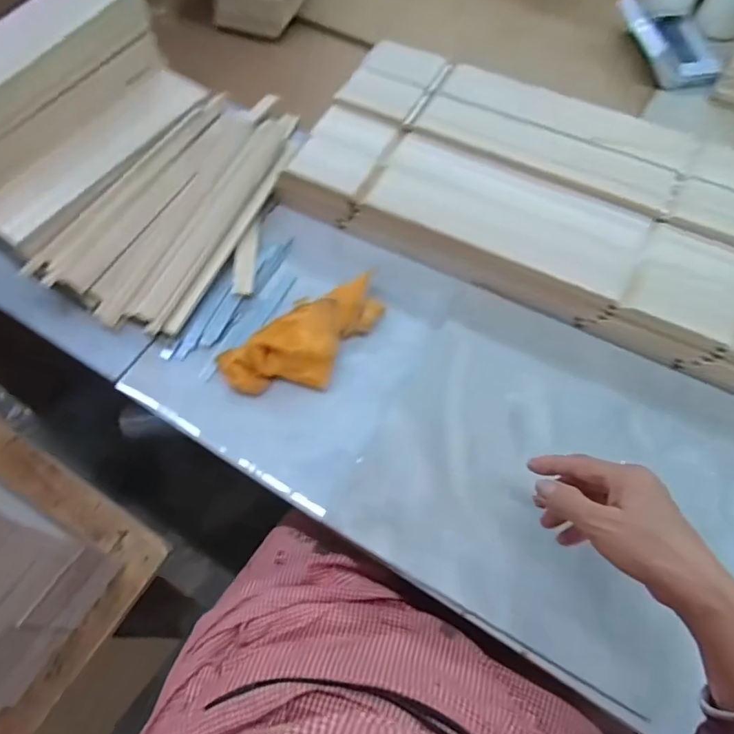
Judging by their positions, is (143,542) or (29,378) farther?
(29,378)

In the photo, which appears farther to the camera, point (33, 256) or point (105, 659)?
point (105, 659)

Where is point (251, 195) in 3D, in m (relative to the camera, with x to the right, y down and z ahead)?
(-0.136, -0.192, 0.621)

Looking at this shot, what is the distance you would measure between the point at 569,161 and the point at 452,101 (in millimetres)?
148

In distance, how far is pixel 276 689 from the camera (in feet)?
1.187

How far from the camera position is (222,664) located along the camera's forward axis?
1.363 ft

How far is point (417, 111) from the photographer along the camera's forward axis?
2.080ft

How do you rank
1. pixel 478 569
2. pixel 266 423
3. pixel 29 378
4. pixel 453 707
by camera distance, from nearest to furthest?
pixel 453 707, pixel 478 569, pixel 266 423, pixel 29 378

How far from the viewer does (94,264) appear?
55.1 cm

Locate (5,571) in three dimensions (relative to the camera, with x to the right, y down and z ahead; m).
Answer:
(-0.346, 0.196, 0.457)

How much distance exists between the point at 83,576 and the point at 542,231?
643 mm

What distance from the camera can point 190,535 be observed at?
1.296m

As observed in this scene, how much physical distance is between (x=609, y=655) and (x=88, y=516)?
0.635 metres

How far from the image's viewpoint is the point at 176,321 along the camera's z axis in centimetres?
55.5

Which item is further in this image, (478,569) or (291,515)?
(291,515)

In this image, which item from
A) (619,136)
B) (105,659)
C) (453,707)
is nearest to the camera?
(453,707)

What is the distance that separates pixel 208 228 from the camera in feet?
1.960

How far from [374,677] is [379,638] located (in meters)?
0.042

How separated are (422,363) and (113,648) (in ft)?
2.193

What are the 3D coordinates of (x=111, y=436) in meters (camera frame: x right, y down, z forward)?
(-0.708, 0.196, 1.386)

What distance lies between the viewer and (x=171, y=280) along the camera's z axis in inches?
22.26

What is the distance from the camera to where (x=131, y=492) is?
1.237m

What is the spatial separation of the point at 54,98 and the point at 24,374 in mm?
813
